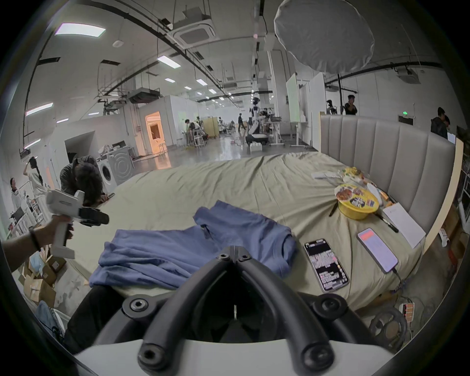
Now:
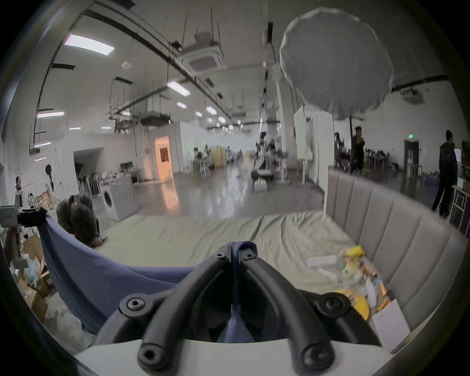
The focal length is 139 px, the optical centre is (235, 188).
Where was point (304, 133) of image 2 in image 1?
[296, 98]
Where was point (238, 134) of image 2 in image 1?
[229, 106]
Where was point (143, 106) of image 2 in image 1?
[131, 84]
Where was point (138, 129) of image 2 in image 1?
[128, 108]
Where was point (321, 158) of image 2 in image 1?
[314, 121]
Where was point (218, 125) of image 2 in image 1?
[208, 97]
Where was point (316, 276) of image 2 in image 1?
[320, 182]
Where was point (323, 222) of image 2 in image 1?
[320, 156]
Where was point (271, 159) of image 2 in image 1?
[264, 126]
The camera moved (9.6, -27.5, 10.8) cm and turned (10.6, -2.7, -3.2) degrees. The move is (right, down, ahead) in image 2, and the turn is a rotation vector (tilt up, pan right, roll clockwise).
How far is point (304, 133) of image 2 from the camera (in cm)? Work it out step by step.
Match in image 1: (296, 98)
Lens distortion: too large to triangulate
Estimated depth ~ 334.2 cm
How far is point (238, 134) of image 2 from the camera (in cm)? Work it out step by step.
Match in image 1: (229, 106)
Lens distortion: too large to triangulate
Estimated depth ~ 685.3 cm
